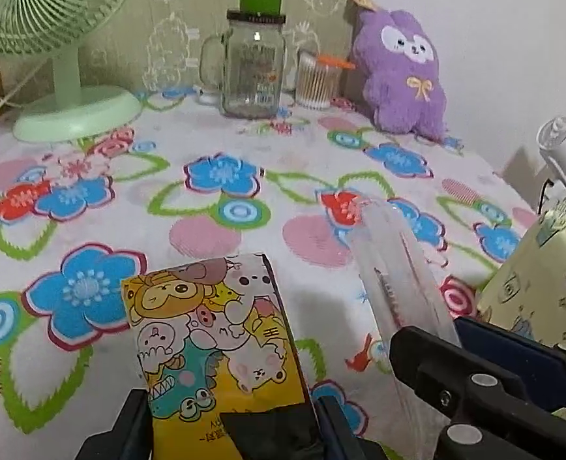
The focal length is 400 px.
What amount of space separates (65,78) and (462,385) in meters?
0.518

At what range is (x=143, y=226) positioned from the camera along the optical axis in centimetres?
29.8

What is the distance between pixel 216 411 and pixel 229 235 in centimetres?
21.2

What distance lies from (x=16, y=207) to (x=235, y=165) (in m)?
0.212

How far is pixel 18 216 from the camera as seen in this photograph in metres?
0.290

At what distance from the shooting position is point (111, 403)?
6.90 inches

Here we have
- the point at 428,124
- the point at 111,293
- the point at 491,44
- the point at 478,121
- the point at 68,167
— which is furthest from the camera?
the point at 478,121

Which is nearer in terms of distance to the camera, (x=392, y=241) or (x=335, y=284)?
(x=392, y=241)

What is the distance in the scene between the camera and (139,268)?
25.9 cm

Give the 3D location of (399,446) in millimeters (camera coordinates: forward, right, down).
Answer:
(180, 64, 108)

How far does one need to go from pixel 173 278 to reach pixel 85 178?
281 millimetres

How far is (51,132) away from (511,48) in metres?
0.816

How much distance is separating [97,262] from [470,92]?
2.429ft

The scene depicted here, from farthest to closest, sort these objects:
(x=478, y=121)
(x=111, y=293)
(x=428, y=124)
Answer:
1. (x=478, y=121)
2. (x=428, y=124)
3. (x=111, y=293)

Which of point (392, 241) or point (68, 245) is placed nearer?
point (392, 241)

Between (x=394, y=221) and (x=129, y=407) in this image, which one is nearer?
(x=129, y=407)

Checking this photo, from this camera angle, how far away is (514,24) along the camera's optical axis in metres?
0.629

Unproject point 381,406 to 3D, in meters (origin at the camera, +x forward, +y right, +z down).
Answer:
(0.200, 0.056, 0.094)

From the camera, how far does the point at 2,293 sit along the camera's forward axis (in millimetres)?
221

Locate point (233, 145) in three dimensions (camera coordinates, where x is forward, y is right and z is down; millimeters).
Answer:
(435, -52, -93)

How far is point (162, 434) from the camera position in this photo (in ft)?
0.289

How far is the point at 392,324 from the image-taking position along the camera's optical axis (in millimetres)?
146

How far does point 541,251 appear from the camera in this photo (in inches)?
7.80
